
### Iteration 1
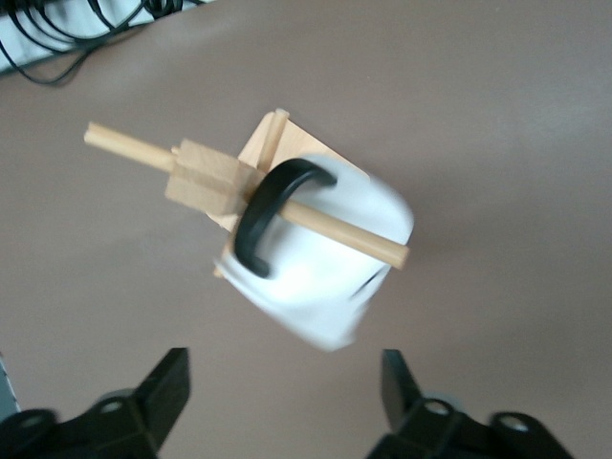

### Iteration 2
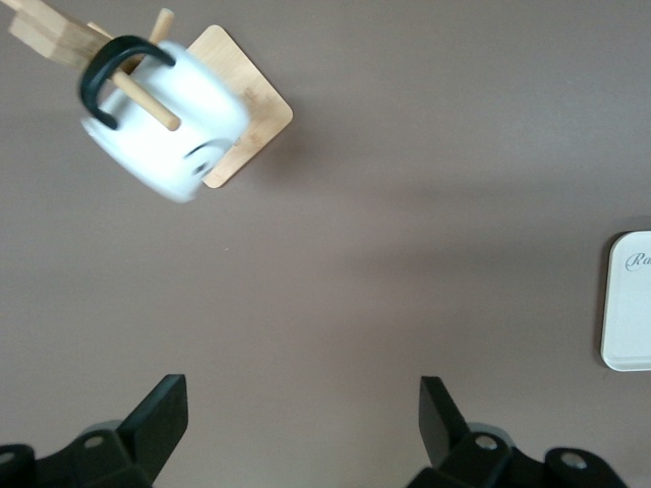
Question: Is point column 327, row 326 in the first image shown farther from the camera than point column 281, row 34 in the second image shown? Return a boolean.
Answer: false

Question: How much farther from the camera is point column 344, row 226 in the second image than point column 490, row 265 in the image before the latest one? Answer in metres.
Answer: 0.099 m

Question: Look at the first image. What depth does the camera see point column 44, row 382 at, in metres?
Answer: approx. 0.525 m

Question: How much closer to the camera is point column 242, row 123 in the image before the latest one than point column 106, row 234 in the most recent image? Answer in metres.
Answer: 0.105 m

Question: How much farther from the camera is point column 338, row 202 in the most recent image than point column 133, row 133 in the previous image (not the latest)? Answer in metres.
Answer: 0.080 m

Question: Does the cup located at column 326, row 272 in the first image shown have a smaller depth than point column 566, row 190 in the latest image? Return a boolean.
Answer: true

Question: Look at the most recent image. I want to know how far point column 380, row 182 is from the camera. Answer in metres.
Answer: approx. 0.567 m

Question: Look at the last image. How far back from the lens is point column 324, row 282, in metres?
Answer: approx. 0.598 m

